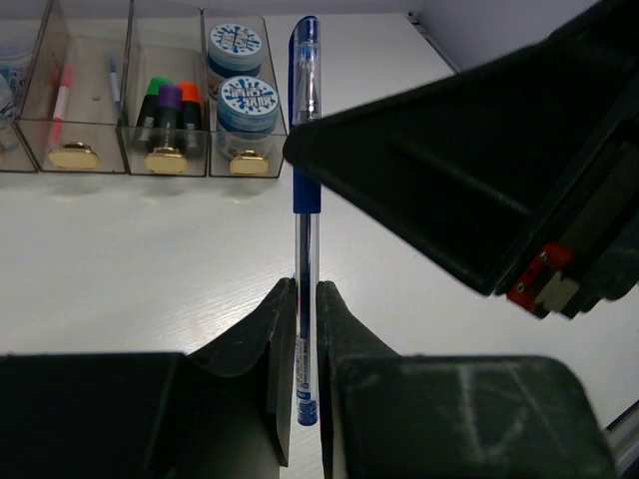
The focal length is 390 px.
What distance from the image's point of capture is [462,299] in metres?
0.43

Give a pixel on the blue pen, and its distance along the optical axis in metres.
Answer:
[306,214], 0.143 metres

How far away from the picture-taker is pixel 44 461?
1.15 inches

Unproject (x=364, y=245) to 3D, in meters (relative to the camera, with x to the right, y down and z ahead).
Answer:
(0.047, 0.001, 0.431)

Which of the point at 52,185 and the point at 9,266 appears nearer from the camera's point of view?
the point at 9,266

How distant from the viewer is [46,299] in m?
0.32

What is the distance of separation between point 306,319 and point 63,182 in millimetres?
354

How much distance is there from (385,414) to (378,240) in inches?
16.24

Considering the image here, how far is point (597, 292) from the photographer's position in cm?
9.5

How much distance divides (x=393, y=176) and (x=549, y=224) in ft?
0.15

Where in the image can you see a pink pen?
(63,90)

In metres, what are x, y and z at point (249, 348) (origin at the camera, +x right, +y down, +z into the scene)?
(-0.015, 0.022, 0.082)

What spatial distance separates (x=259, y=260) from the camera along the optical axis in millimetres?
388

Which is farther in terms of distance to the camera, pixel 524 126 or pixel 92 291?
pixel 92 291

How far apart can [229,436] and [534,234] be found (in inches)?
3.47

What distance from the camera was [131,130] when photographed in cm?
35.1

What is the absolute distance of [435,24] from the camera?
2.434ft

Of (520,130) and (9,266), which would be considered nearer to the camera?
(520,130)

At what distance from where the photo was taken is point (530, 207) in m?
0.10
